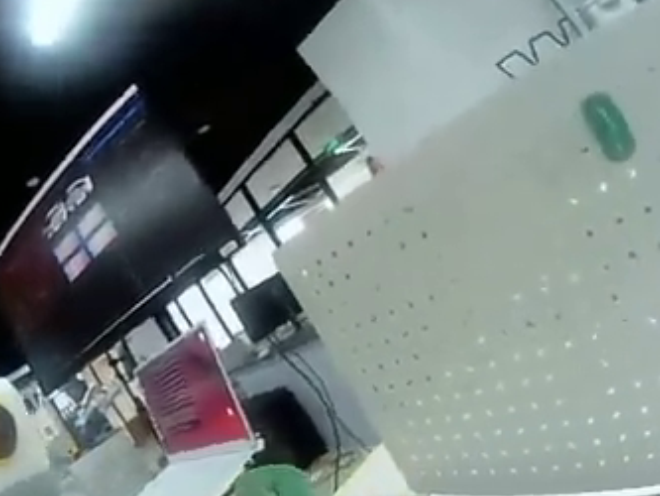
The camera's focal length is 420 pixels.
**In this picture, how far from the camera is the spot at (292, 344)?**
The depth is 279.2 cm.

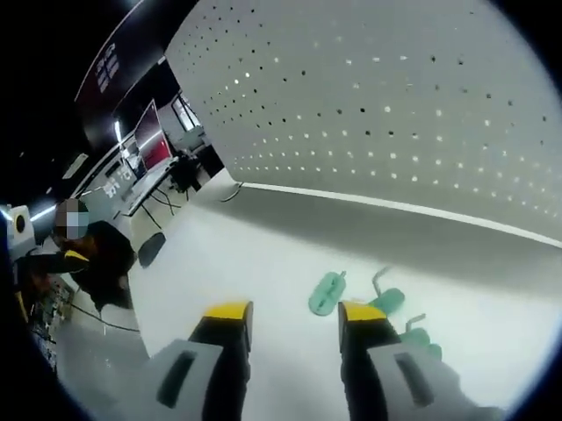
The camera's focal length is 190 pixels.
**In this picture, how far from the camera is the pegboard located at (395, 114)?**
The depth is 13.5 cm.

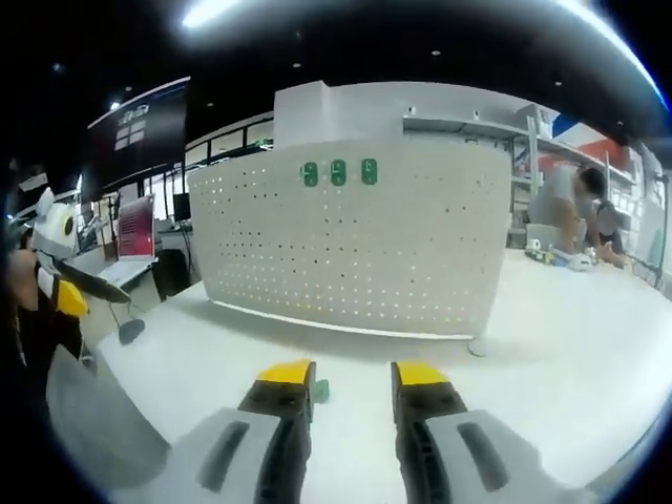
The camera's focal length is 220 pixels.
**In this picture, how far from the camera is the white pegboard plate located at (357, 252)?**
The depth is 39.4 cm.

